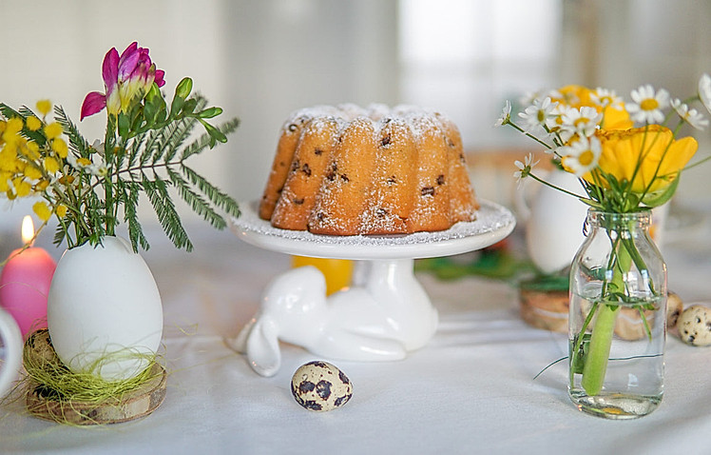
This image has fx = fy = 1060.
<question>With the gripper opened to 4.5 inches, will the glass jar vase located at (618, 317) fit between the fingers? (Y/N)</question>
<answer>Y</answer>
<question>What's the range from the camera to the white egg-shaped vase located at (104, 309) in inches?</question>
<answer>The distance from the camera to the white egg-shaped vase located at (104, 309) is 22.2 inches.</answer>
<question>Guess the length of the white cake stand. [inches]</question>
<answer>The estimated length of the white cake stand is 7.6 inches.</answer>
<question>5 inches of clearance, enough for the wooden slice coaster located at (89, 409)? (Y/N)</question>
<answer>Y</answer>
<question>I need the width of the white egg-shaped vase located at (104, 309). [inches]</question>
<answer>A gripper closing on the white egg-shaped vase located at (104, 309) needs an opening of about 2.4 inches.</answer>
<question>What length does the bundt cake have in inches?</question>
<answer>In the real world, the longest dimension of the bundt cake is about 5.0 inches.</answer>
